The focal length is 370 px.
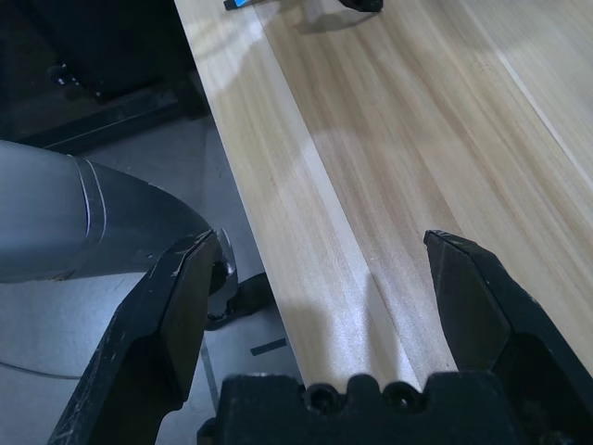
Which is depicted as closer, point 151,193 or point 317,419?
point 317,419

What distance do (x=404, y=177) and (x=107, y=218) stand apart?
0.717 ft

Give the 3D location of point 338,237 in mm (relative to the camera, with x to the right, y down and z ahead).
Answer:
(25, 10, 202)

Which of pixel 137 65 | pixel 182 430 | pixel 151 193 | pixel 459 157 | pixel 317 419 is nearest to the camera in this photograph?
pixel 317 419

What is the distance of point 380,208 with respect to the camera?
0.679 ft

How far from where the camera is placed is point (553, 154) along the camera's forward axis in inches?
8.38

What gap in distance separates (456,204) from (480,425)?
170mm

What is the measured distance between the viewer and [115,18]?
0.773m

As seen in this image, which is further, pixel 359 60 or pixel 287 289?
pixel 359 60

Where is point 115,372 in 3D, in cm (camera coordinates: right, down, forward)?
(-3.3, 2.9, 6.8)

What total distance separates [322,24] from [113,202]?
0.205 metres

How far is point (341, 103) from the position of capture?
23.1cm

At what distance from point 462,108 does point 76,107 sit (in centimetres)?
103.7

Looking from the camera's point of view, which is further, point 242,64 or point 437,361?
point 242,64

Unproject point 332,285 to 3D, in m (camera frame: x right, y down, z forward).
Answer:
(0.021, 0.035, 0.194)

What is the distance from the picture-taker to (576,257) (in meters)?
0.192

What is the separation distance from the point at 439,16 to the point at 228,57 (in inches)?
5.84

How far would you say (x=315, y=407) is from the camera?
61mm

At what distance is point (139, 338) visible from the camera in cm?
7.5

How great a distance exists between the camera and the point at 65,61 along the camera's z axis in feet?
2.706

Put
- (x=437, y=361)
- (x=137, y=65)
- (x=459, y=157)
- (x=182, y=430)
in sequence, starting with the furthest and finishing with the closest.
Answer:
(x=137, y=65), (x=182, y=430), (x=459, y=157), (x=437, y=361)

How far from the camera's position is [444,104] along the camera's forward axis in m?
0.228

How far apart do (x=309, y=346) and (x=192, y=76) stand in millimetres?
930
